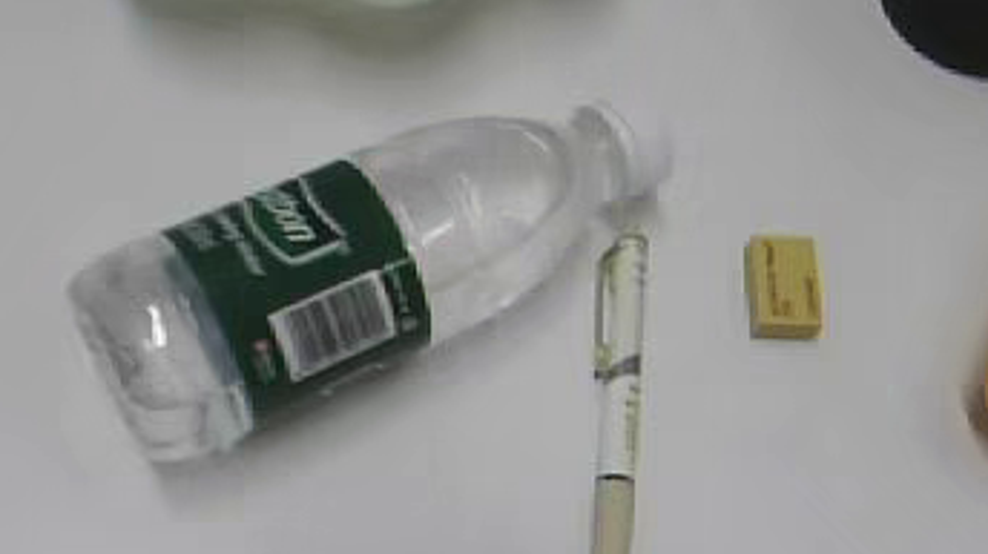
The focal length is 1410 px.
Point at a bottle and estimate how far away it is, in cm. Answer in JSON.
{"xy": [245, 314], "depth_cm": 35.6}
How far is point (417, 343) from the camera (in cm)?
39.0
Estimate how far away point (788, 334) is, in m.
0.444
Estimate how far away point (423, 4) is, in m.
0.476
